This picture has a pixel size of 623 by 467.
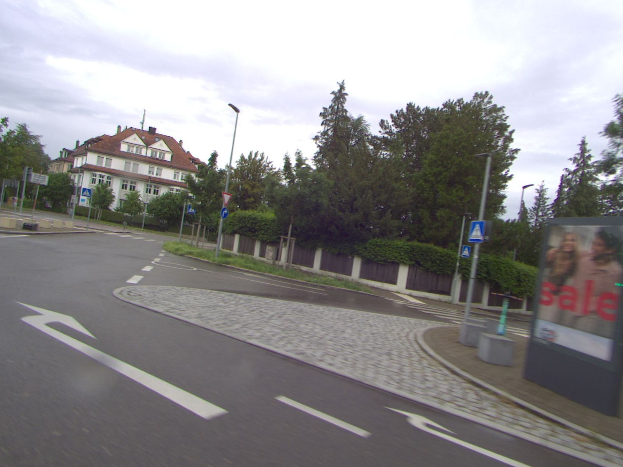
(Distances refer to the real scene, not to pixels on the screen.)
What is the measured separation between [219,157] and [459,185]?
613 inches

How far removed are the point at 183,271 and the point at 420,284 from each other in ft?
42.8

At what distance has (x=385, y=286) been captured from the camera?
861 inches

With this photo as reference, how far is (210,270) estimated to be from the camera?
1716 cm

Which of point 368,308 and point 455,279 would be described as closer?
point 368,308

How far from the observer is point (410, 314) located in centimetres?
1345

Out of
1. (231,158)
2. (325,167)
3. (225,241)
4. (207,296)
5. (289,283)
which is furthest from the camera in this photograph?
(225,241)

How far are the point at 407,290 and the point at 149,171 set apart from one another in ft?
197

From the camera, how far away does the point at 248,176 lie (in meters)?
35.4

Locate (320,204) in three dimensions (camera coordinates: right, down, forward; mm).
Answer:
(479, -1440, 19631)

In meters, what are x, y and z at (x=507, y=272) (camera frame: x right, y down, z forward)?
(12.24, 2.36, 23.73)

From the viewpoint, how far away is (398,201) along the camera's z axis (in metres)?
23.0

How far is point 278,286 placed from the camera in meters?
15.6

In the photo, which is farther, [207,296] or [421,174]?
[421,174]

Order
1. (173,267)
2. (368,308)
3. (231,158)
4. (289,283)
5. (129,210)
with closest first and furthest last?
(368,308) < (173,267) < (289,283) < (231,158) < (129,210)

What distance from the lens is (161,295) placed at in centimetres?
887

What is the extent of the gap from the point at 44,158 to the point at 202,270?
83212mm

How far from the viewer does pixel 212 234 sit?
2855 inches

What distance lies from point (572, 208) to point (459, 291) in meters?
28.1

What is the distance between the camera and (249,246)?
2946 centimetres

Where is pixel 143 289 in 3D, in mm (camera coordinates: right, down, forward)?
(-4126, 1324, 9503)

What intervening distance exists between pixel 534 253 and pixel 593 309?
30924mm

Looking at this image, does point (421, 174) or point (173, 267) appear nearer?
point (173, 267)
